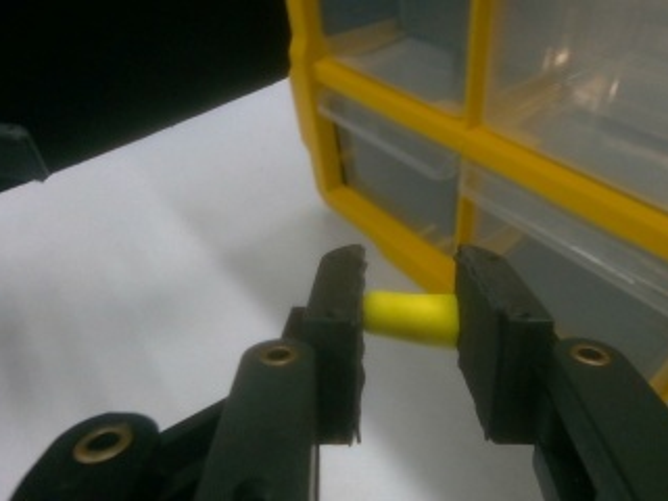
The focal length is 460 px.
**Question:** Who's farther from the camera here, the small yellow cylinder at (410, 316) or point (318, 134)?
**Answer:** point (318, 134)

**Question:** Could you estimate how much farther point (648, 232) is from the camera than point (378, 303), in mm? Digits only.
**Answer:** 66

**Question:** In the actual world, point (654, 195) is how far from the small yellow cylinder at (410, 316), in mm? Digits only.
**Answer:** 124

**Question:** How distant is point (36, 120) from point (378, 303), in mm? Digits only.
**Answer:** 465

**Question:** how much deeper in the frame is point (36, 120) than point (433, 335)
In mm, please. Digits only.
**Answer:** 350

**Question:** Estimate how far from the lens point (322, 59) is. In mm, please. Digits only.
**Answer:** 276

